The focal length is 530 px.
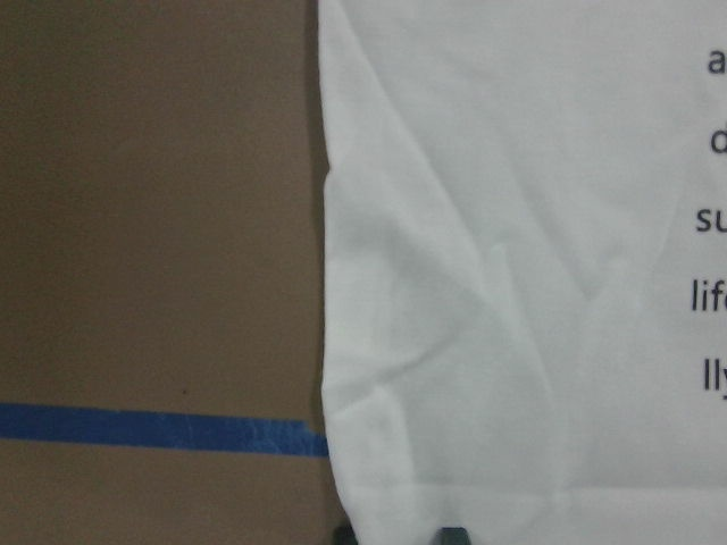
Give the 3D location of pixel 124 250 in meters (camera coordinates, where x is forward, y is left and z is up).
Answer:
(0.144, 0.065, 0.007)

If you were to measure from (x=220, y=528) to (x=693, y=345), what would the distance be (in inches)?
5.60

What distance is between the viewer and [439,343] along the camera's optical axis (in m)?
0.145

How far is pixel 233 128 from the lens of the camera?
144 millimetres

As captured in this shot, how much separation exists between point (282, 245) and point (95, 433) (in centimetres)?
7.2

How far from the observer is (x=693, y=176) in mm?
149

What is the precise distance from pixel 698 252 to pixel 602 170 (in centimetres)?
3.6

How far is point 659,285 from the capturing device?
0.149 meters

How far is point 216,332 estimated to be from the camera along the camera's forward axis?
14.6 cm

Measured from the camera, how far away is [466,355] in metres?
0.145

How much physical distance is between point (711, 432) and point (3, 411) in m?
0.197

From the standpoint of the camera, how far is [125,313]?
144mm

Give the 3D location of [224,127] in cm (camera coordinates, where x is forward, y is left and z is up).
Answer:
(14.4, 3.8, 4.0)

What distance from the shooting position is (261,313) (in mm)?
146

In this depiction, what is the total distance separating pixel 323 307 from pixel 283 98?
2.30 inches

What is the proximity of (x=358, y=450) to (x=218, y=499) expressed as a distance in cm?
4.1

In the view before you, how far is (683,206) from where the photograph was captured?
149 millimetres

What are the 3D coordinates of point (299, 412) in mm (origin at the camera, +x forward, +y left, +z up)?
(147, 18, -38)
